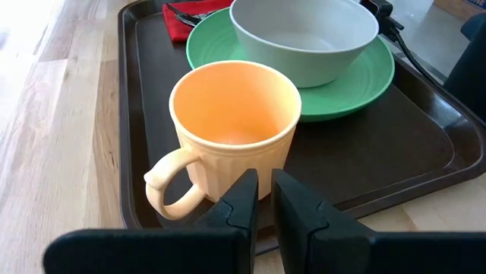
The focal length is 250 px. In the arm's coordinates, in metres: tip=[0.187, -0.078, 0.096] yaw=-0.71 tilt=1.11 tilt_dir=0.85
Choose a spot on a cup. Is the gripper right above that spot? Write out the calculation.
Cup: at (236, 121)
Spot straight below the gripper: (256, 253)
Offset right in the picture ≈ -0.017 m
Offset up in the picture ≈ 0.106 m
Picture right, in the arm's axes = (cos(yaw), sin(yaw)) = (cos(-0.71), sin(-0.71)) = (0.758, -0.652)
Picture up, in the arm's axes = (-sin(yaw), cos(yaw)) = (0.652, 0.758)
Move = offset right × picture right + offset up × picture up = -0.017 × (0.758, -0.652) + 0.106 × (0.652, 0.758) = (0.056, 0.091) m
New position = tip + move = (0.187, -0.078) + (0.056, 0.091) = (0.243, 0.013) m
Distance to move = √(0.056² + 0.091²) = 0.107 m
Lined up (within 0.02 m)? 0.107 ≥ 0.02, so no
